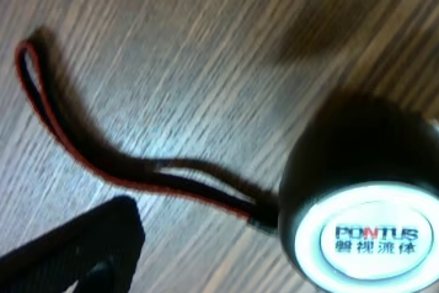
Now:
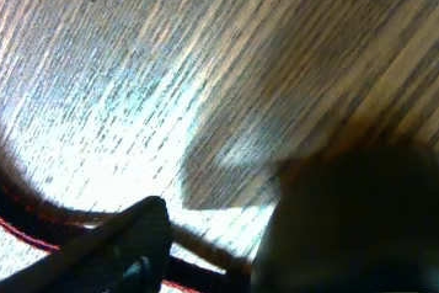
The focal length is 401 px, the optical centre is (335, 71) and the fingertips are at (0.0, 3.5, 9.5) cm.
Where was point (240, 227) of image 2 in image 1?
[264, 169]
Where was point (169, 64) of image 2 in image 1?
[209, 55]
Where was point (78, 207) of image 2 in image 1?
[144, 157]
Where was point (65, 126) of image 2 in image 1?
[133, 103]
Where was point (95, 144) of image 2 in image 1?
[155, 116]
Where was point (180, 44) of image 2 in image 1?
[217, 41]
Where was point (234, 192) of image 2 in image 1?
[258, 145]
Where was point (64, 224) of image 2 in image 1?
[134, 169]
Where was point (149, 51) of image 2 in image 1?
[195, 46]
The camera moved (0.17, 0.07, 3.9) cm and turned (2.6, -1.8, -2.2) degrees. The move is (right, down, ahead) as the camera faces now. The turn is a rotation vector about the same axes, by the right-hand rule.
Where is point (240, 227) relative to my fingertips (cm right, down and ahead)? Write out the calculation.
Same point in image 1: (264, 169)
Lens distortion: small
Without the rotation = (264, 169) rotated by (-2.6, 1.8, 2.2) degrees = (272, 185)
Disparity in y = 185 - 227 = -42 px
Pixels from centre = 185 - 71 = 114 px
Depth = (focal length * move down - pixels from centre * move ahead) / disparity = (401 * 0.07 - 114 * 3.9) / (-42) = (28.07 - 444.6) / (-42) = -416.53 / (-42) = 9.9 cm
Right of the camera = (x - centre x) * depth / focal length = (240 - 335) * 9.9 / 401 = -2.3 cm
Down from the camera = (y - centre y) * depth / focal length = (227 - 71) * 9.9 / 401 = 3.9 cm
From the fingertips = (right, down, depth) - fingertips = (-2.3, 3.9, 9.9) - (0.0, 3.5, 9.5) = (-2.3, 0.4, 0.4) cm
If I closed now, would that point be between the fingertips? maybe
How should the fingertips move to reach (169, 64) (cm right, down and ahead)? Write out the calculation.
Same point in image 1: (209, 55)
Lens distortion: small
Without the rotation = (209, 55) rotated by (-2.6, 1.8, 2.2) degrees = (223, 69)
Disparity in x = 223 - 169 = 54 px
Pixels from centre = 223 - 335 = -112 px
Depth = (focal length * move right - pixels from centre * move ahead) / disparity = (401 * 0.17 - (-112) * 3.9) / 54 = (68.17 - (-436.8)) / 54 = 504.97 / 54 = 9.4 cm
Right of the camera = (x - centre x) * depth / focal length = (169 - 335) * 9.4 / 401 = -3.9 cm
Down from the camera = (y - centre y) * depth / focal length = (64 - 71) * 9.4 / 401 = -0.2 cm
From the fingertips = (right, down, depth) - fingertips = (-3.9, -0.2, 9.4) - (0.0, 3.5, 9.5) = (-3.9, -3.7, -0.1) cm
If I closed now, would that point be between the fingertips? no
